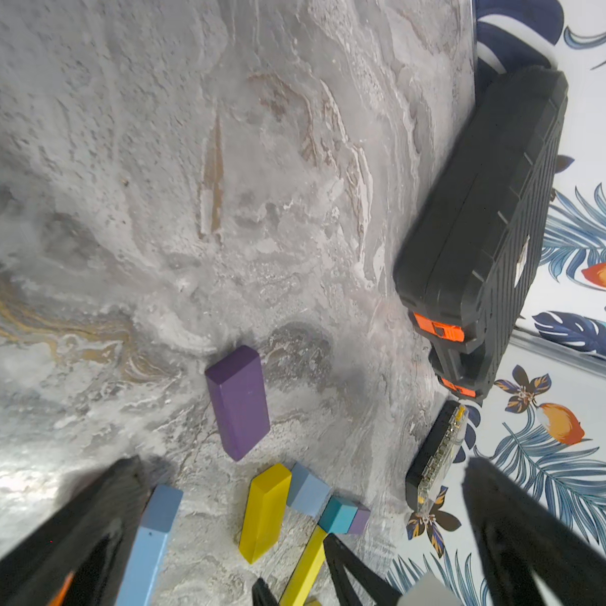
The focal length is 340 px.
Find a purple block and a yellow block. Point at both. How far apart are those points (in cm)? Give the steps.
Purple block: pixel (235, 377), depth ≈ 18.2 cm
Yellow block: pixel (272, 485), depth ≈ 24.5 cm
Gap in the image plane ≈ 9.0 cm
Depth gap = 24.5 − 18.2 = 6.3 cm
Total distance = √(gap in the image plane² + depth gap²) = √(9.0² + 6.3²) = 11.0 cm
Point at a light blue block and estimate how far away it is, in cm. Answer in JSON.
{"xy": [309, 491], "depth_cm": 29.8}
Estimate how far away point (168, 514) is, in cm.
16.6
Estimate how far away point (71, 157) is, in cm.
11.5
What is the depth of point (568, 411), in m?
0.77
